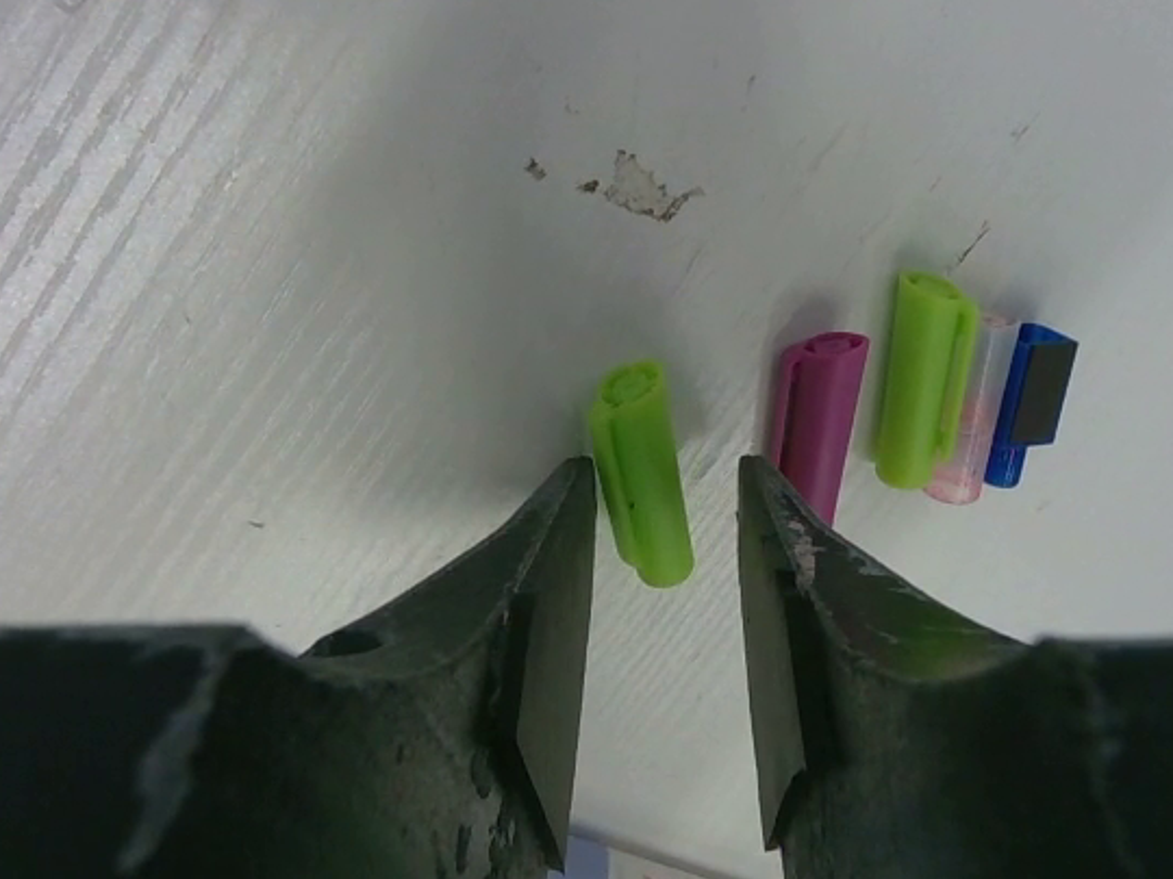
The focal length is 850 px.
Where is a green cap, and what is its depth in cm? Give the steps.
Pixel: (631, 422)
Endpoints: (602, 482), (679, 470)
Span in the image = sqrt((679 - 602)^2 + (482 - 470)^2) = 78 px
Actual span: about 1.3 cm
Depth = focal length * actual span / span in the image = 850 * 1.3 / 78 = 14.2 cm
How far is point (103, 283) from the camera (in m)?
0.11
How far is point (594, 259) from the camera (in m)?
0.14
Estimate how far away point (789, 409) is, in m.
0.16
